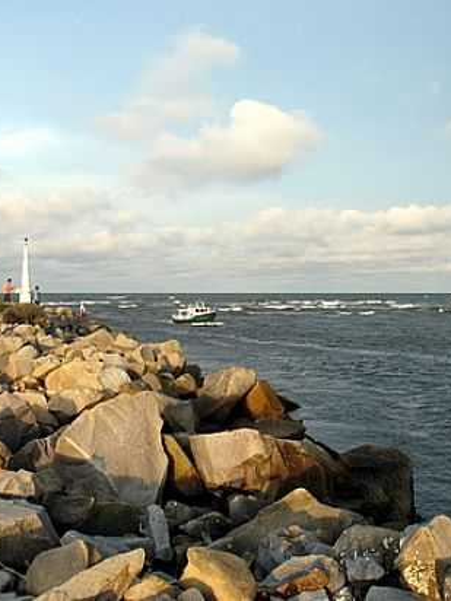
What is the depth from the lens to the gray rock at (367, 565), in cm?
486.7
